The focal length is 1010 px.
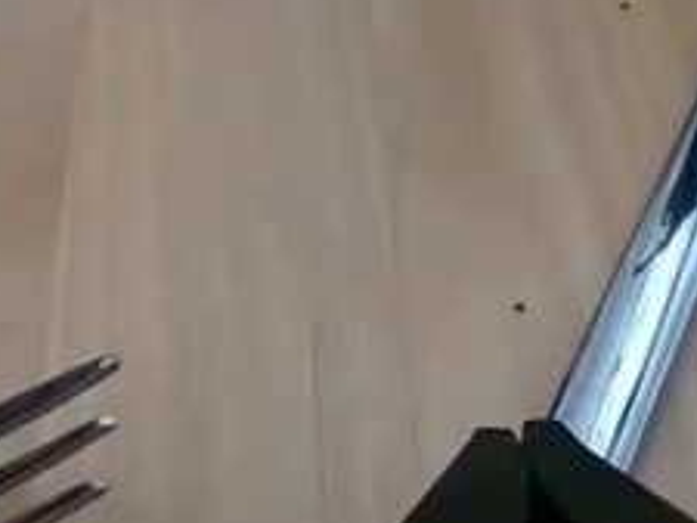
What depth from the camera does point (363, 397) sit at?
0.115 m

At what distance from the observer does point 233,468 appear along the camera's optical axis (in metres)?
0.113

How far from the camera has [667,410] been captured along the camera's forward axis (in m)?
0.109

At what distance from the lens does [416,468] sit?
0.361 ft

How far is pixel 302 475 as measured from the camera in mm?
111

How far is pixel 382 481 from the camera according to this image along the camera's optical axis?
0.110 m

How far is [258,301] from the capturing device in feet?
0.405

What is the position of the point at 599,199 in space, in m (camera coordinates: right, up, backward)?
(0.033, 0.008, -0.130)

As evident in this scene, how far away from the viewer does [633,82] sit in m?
0.140

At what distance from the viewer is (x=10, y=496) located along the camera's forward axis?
0.122m
